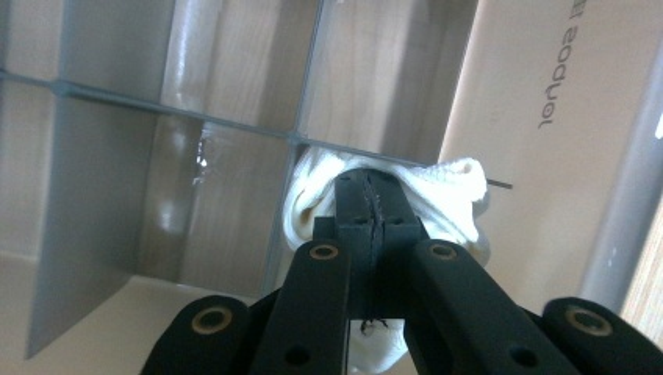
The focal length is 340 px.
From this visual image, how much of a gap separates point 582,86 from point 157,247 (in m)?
0.151

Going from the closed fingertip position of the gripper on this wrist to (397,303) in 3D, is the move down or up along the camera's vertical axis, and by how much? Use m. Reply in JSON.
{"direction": "down", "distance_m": 0.020}

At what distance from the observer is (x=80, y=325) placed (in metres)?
0.110

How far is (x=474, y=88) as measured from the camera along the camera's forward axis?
12.7cm

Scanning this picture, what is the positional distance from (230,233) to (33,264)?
81 mm

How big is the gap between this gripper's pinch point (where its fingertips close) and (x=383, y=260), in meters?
0.036

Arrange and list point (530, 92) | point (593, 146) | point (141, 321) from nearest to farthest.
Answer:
point (593, 146)
point (530, 92)
point (141, 321)

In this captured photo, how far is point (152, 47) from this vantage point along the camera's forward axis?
0.411ft

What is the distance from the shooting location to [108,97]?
9.7cm

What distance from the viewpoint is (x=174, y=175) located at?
0.448ft

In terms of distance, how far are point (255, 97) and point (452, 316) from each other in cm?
10.8

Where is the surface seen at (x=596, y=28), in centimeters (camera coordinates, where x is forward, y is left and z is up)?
(7.2, -5.7, 3.4)

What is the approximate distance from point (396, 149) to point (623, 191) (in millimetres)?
82

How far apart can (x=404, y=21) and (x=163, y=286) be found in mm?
144

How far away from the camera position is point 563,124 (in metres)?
0.076

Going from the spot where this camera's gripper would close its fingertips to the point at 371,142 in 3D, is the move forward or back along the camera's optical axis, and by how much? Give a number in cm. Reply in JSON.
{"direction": "forward", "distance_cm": 2.2}

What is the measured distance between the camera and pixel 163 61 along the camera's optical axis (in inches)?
5.14

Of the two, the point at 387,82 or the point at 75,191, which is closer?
the point at 75,191

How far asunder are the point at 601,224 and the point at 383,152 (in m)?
0.082

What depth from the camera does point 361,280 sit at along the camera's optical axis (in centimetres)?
8.0

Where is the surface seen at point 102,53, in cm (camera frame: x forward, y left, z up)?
(10.0, 6.8, 4.0)

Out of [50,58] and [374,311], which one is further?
[50,58]

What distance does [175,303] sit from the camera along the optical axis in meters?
0.134

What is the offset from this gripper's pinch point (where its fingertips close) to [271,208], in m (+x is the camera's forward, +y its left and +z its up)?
(0.025, 0.034, -0.001)

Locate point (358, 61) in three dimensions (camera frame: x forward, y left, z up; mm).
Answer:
(132, -11, 49)

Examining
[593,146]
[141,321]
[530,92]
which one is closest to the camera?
[593,146]
